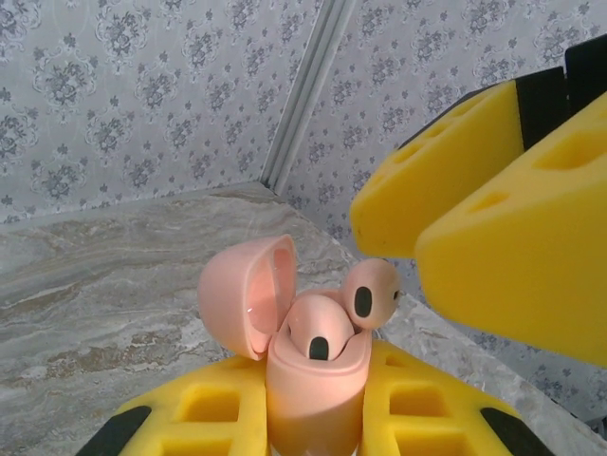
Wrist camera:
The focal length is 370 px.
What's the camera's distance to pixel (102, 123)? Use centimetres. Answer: 48.0 centimetres
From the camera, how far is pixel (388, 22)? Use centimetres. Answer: 64.0 centimetres
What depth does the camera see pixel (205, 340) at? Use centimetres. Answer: 40.3 centimetres
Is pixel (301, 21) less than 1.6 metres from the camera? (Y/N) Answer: Y
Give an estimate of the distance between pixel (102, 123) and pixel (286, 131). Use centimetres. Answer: 37.9 centimetres
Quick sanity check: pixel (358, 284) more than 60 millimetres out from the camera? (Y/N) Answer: Y
